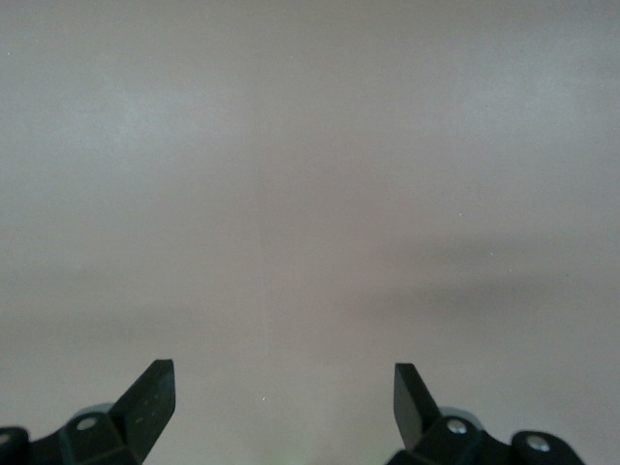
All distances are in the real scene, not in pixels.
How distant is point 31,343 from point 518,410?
2.606 ft

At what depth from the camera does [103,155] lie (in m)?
0.53

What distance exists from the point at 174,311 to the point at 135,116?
0.29 meters

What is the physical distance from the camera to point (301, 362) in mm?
596

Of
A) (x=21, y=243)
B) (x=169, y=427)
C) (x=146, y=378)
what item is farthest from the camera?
(x=169, y=427)

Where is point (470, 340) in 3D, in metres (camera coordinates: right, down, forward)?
(0.250, 0.169, 0.591)

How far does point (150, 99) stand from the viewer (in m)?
0.52

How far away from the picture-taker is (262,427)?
2.028 feet

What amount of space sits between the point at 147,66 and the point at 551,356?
0.75 meters

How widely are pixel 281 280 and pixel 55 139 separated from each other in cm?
38.2

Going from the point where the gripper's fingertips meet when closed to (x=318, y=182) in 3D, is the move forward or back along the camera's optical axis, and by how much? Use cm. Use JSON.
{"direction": "forward", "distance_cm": 38.1}

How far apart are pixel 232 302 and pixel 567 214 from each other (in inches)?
20.59

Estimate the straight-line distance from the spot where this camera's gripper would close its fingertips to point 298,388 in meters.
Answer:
0.48

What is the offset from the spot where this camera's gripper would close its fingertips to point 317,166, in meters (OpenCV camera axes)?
(0.018, -0.157, 0.377)

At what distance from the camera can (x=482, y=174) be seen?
1.787 feet

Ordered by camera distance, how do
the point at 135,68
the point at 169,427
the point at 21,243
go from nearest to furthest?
the point at 135,68
the point at 21,243
the point at 169,427

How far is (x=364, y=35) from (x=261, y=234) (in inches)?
12.35

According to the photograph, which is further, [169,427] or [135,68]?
[169,427]

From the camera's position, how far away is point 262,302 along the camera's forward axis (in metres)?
0.58

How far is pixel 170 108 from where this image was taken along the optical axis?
52.3 centimetres

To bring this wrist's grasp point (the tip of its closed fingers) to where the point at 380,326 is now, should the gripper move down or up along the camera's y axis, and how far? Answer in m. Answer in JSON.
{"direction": "down", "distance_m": 0.086}

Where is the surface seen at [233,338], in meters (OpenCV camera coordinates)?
(-0.123, 0.164, 0.588)

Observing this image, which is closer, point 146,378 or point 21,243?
point 146,378

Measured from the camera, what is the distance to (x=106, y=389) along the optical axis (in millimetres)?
601

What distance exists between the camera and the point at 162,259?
0.56 meters

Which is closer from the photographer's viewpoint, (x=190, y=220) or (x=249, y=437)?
(x=190, y=220)

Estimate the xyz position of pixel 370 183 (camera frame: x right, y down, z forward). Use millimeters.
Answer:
(84, -73, 546)
